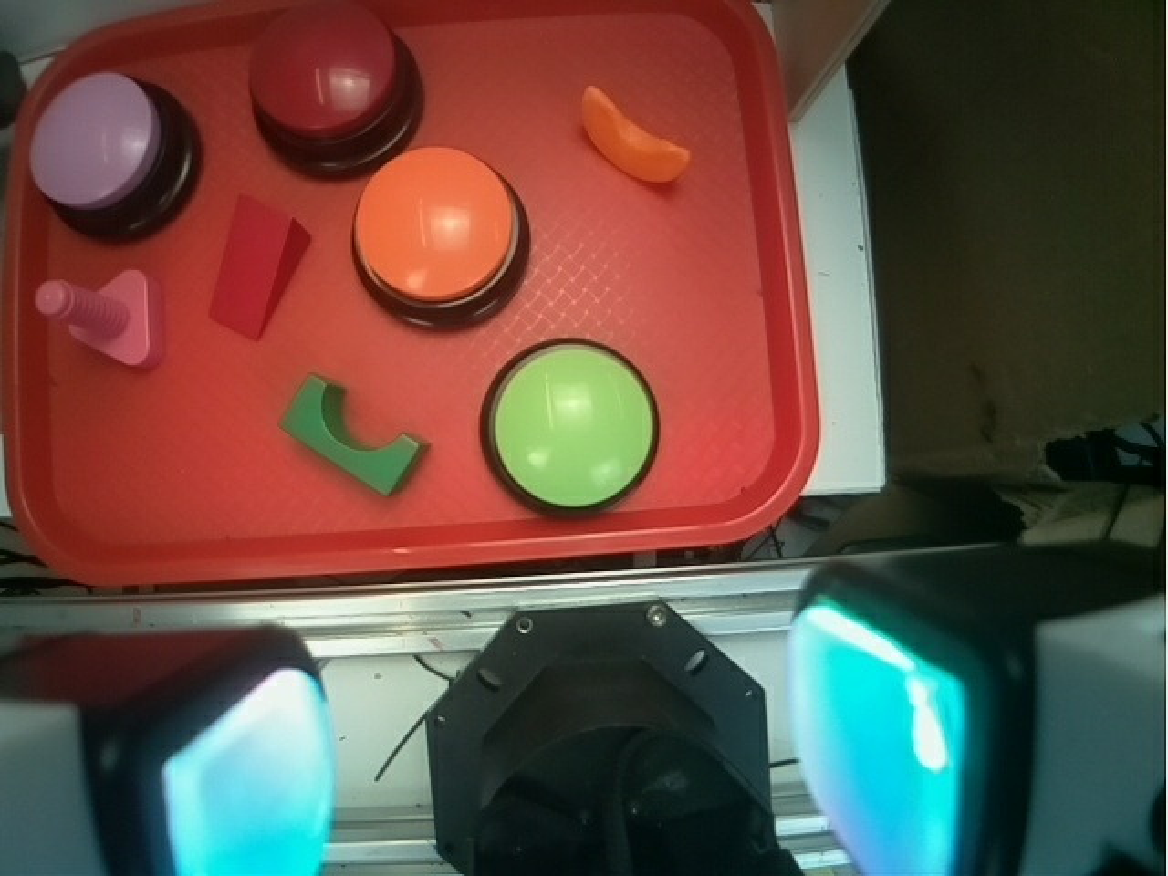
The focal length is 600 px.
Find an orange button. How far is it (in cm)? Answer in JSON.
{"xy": [440, 236], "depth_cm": 28.0}
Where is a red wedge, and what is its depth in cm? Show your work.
Position in the image: (252, 269)
Edge pixels: (222, 324), (278, 213)
Apparent size = sqrt((278 - 222)**2 + (324 - 213)**2) = 124 px
Real size ~ 6.5 cm
Distance from the camera = focal length * real size / apparent size = 600 * 6.5 / 124 = 31.5 cm
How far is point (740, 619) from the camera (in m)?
0.304
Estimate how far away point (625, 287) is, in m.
0.318
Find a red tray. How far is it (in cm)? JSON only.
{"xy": [730, 458], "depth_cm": 31.5}
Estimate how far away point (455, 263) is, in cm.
28.0
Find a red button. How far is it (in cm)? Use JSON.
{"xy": [333, 77], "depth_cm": 28.2}
